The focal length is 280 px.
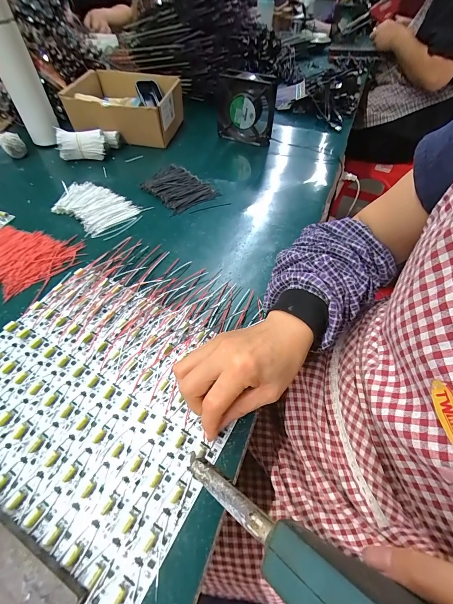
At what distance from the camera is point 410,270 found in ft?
0.745

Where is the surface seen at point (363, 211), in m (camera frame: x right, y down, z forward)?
(0.183, -0.121, 0.371)

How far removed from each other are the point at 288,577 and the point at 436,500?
0.131m

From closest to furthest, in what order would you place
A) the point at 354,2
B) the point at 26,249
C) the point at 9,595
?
the point at 9,595
the point at 26,249
the point at 354,2

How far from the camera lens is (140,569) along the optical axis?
0.682 ft

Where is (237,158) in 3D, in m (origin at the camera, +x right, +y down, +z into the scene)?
(0.026, -0.333, 0.643)

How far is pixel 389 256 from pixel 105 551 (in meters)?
0.393

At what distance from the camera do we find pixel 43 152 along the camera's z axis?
63.2 cm

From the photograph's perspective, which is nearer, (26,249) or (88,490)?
(88,490)

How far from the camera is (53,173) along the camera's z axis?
571 mm

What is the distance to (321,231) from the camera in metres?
0.352

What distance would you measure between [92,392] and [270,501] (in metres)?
0.242

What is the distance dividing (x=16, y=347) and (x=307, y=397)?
0.351 meters

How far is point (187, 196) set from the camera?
505mm

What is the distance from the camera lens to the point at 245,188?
0.543 metres

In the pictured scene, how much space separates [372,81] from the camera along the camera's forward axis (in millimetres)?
1008

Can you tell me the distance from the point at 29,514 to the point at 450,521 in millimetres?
311

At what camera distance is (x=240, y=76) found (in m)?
0.559

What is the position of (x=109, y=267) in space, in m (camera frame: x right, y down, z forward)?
(-0.169, -0.050, 0.399)

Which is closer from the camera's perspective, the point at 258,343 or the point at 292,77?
the point at 258,343

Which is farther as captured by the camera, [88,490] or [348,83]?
[348,83]

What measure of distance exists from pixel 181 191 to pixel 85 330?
0.307 meters

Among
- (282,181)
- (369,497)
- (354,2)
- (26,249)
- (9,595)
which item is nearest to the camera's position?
(9,595)
